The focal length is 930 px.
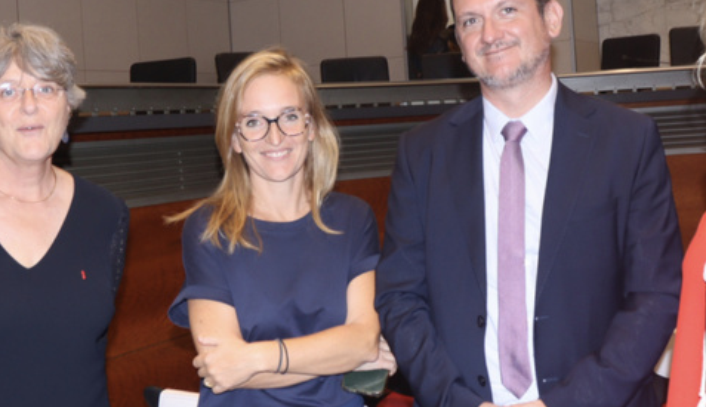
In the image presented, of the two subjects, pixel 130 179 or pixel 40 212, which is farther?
pixel 130 179

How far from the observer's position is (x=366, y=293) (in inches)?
80.1

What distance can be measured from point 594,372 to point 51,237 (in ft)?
3.86

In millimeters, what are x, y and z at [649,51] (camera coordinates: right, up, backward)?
(2066, 1065, -6638)

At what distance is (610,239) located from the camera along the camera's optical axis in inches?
75.4

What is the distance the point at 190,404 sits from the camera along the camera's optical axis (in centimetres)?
237

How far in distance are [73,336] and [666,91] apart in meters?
4.05

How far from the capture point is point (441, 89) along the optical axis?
17.4 feet

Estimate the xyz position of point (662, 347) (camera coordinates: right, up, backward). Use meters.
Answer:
(0.61, -0.28, -1.86)

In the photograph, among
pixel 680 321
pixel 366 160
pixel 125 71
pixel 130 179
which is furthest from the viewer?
pixel 125 71

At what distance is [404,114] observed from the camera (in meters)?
5.05

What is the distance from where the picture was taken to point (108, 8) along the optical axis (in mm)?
8797

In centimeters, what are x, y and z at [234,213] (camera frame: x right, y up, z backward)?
(-26, -2, -206)

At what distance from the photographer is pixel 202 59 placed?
9.84 meters

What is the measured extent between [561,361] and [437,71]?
12.9 ft

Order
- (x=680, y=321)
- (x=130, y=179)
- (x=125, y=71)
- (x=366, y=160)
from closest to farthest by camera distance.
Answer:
(x=680, y=321) → (x=130, y=179) → (x=366, y=160) → (x=125, y=71)

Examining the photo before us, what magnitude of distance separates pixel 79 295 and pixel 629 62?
17.8 feet

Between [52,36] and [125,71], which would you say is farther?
[125,71]

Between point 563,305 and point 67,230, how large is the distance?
1.08 meters

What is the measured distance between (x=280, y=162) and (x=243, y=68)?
23cm

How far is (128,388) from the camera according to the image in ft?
11.4

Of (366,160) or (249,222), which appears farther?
(366,160)

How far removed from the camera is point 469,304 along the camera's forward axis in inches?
76.1
